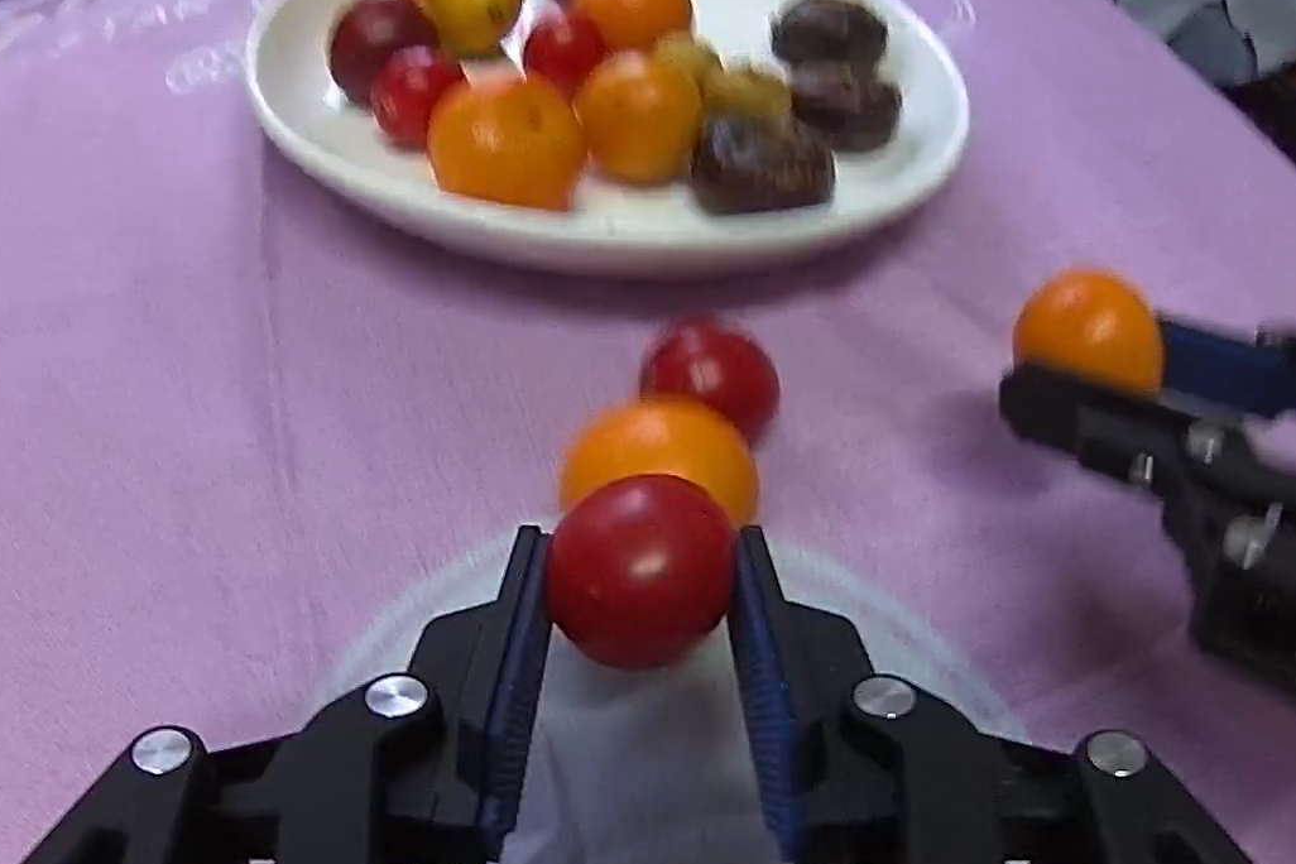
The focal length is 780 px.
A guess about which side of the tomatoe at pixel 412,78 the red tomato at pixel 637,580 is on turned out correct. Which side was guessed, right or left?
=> right
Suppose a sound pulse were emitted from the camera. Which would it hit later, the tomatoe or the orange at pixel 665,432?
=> the tomatoe
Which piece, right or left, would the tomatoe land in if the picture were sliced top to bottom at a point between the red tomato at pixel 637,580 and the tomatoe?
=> left
